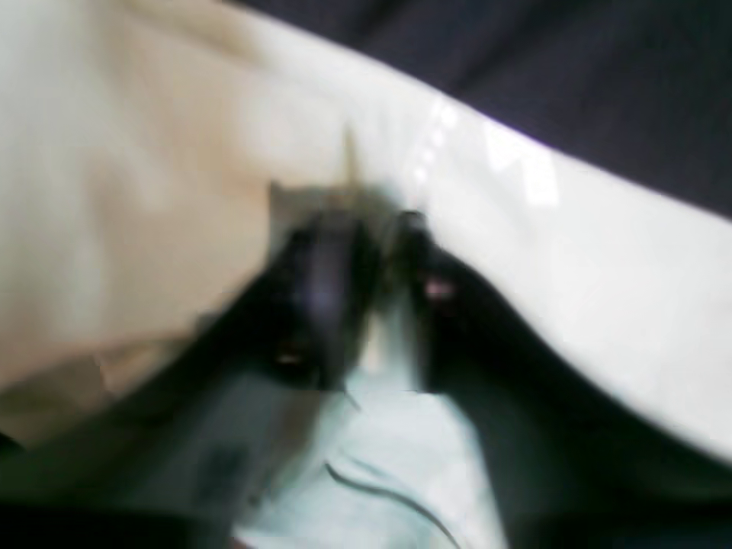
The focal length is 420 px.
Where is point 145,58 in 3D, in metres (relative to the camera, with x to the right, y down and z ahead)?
(-0.070, -0.069, 0.133)

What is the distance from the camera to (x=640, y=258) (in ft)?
0.445

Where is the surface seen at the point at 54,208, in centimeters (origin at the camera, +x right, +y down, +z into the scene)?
(-11.4, -2.4, 15.3)

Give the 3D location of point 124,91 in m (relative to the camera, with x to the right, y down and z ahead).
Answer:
(-0.079, -0.060, 0.137)

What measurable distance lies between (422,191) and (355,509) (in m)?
0.131

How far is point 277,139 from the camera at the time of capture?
13.7 cm

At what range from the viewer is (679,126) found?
4.84 inches

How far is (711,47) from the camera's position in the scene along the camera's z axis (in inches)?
4.57

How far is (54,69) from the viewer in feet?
0.452

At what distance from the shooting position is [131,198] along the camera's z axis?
149mm

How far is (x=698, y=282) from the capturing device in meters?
0.136

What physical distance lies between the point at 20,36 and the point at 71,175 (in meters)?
0.045

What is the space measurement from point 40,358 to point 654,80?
0.791 ft

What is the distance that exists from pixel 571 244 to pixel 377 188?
66 mm

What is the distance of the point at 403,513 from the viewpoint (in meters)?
0.172

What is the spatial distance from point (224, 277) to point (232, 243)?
13mm

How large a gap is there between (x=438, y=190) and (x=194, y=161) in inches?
3.26

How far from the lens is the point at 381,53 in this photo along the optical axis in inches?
4.96
